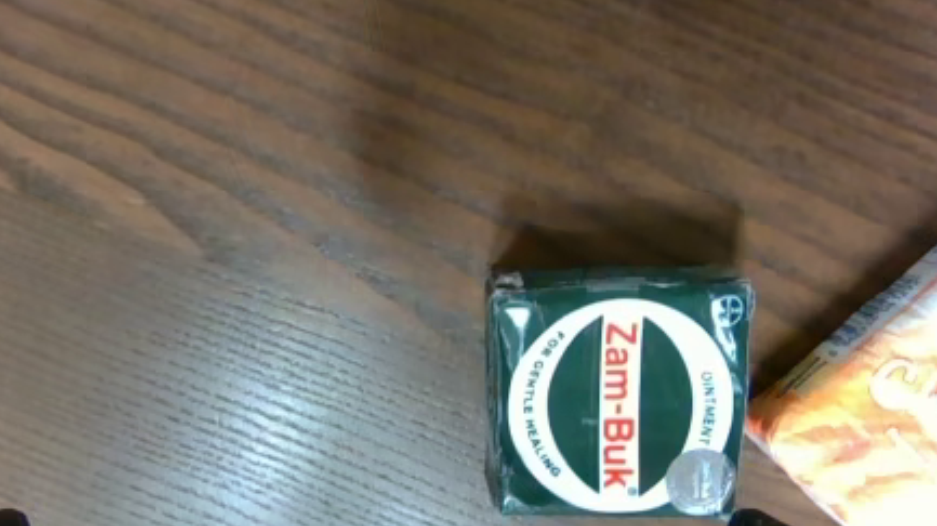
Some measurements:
<question>How wide is the green Zam-Buk tin, for grasping purposes?</question>
<answer>About 2.4 inches</answer>
<question>So how far is the green Zam-Buk tin near (615,343) from the orange packet near (905,423)?</question>
<answer>About 2.8 inches</answer>
<question>From the camera, how far is the green Zam-Buk tin?</question>
<answer>About 6.8 inches</answer>
